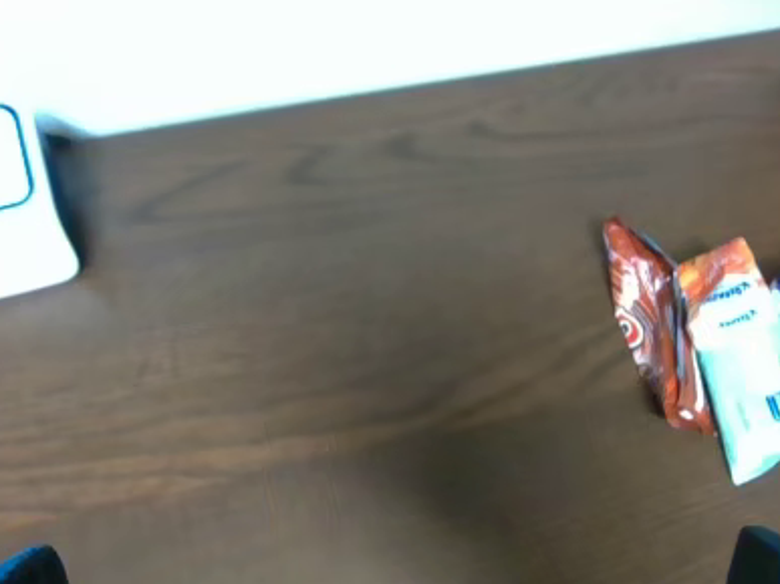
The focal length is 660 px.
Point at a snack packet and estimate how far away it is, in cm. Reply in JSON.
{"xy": [643, 284], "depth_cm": 46.9}
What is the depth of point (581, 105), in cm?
60.4
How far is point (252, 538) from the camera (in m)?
0.399
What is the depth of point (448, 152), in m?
0.572
